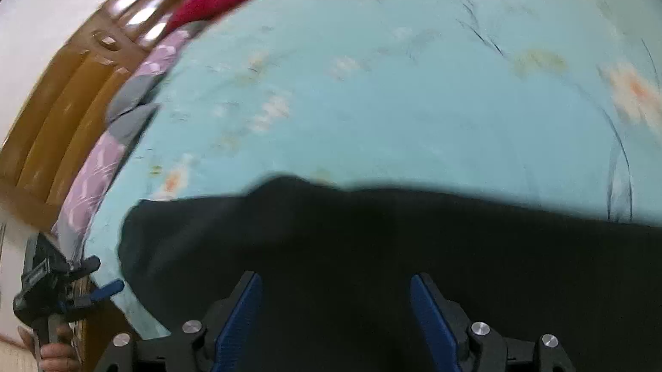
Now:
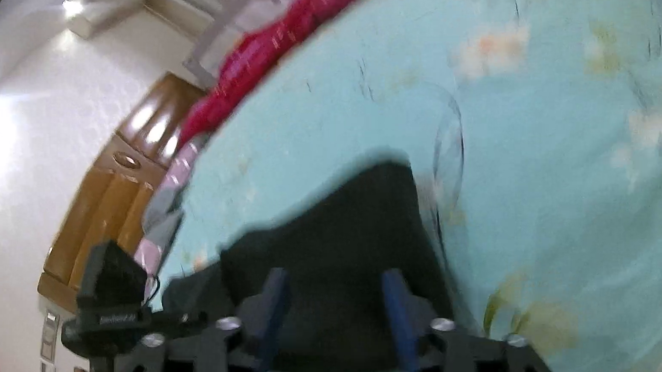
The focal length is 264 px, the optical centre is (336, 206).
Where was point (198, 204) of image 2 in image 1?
[181, 100]
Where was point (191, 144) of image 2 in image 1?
[182, 30]
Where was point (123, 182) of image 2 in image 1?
[95, 64]
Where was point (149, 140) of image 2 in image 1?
[134, 21]
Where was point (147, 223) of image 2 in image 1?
[113, 114]
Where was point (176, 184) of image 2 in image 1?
[155, 72]
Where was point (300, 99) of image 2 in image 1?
[362, 9]
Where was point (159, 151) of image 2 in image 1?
[142, 34]
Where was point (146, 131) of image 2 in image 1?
[133, 11]
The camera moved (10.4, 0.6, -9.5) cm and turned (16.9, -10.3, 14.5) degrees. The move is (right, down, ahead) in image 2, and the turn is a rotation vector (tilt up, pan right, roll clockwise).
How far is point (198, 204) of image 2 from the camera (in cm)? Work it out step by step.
Match in image 1: (181, 100)
Lens distortion: too large to triangulate
Depth by eye ≈ 64.8 cm
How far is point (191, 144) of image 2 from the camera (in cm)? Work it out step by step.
Match in image 1: (182, 30)
Lens distortion: too large to triangulate
Depth by eye ≈ 110.7 cm
